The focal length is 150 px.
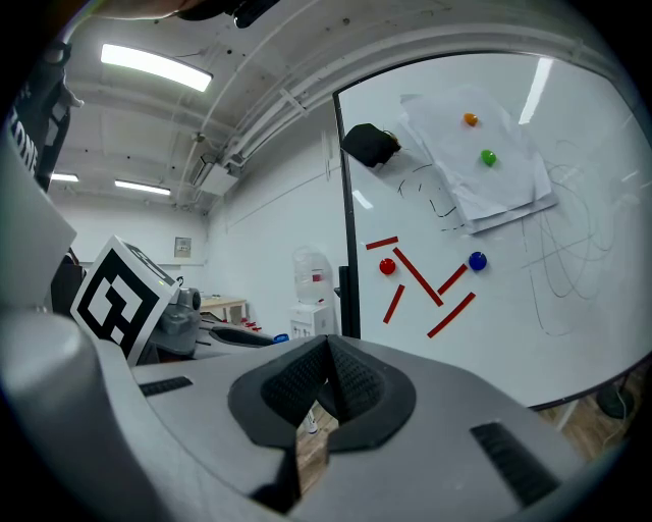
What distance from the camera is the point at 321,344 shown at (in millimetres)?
92

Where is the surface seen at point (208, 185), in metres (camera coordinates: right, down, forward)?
(-2.233, -1.398, 2.278)

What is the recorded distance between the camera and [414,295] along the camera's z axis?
24.9 centimetres

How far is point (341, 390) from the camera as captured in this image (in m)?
0.078

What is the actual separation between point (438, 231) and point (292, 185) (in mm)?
1827

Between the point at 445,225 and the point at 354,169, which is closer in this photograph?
the point at 445,225

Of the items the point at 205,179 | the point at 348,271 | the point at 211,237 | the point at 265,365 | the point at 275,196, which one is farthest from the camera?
the point at 211,237

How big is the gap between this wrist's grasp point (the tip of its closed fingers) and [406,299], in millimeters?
211

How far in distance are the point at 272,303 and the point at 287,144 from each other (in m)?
2.180

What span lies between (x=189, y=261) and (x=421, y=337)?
15.423ft

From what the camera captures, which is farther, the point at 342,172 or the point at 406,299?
the point at 342,172

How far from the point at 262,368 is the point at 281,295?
179.2 cm

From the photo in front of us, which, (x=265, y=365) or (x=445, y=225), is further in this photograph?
(x=445, y=225)

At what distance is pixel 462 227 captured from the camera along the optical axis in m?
0.206

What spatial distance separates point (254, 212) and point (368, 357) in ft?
8.316

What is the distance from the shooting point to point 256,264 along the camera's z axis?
2080 millimetres

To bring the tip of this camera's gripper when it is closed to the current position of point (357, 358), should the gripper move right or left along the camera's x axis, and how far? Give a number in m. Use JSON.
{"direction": "right", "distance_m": 0.022}

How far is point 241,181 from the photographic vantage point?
98.98 inches

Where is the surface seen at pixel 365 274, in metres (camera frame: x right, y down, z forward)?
(0.074, 0.030, 0.303)

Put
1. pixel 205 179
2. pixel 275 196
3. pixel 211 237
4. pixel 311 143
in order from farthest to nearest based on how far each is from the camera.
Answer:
pixel 211 237, pixel 205 179, pixel 275 196, pixel 311 143

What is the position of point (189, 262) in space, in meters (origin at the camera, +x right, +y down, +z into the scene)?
(-3.517, 0.065, 3.149)

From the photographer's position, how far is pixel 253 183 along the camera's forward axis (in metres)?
2.268

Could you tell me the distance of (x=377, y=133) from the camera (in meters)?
0.241

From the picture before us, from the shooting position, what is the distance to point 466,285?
20.0 cm

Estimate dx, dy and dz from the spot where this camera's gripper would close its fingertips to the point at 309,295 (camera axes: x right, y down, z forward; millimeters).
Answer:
(-152, 242, 1159)

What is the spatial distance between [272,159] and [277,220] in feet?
3.465

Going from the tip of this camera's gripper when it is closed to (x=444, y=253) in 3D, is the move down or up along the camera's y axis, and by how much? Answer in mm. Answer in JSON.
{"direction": "up", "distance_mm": 64}
